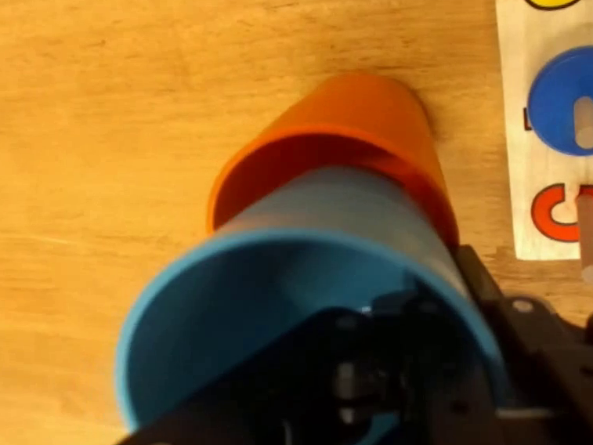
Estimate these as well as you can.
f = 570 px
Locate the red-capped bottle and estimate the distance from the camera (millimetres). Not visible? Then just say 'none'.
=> none
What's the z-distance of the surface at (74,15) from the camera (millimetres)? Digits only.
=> 273
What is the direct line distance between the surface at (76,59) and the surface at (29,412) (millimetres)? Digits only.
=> 289
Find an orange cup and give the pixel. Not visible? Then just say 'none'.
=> (374,105)
